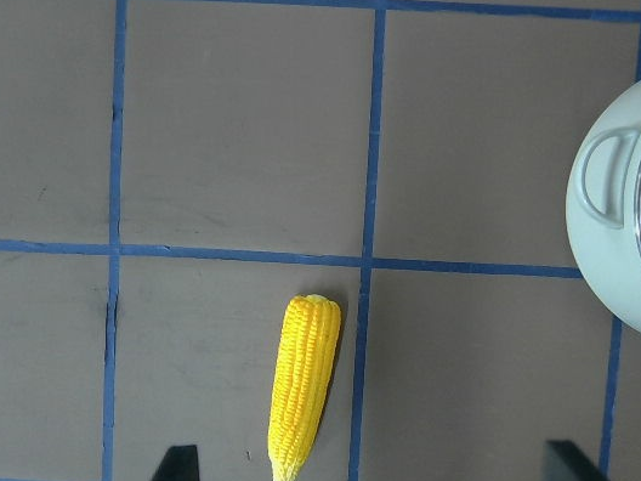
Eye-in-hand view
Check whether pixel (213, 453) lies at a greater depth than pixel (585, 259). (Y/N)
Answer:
Y
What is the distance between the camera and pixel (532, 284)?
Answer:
20.7 inches
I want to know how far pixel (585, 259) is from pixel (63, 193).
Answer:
18.6 inches
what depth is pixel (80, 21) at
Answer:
20.7 inches
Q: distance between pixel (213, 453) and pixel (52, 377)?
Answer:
6.8 inches
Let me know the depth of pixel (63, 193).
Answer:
21.0 inches
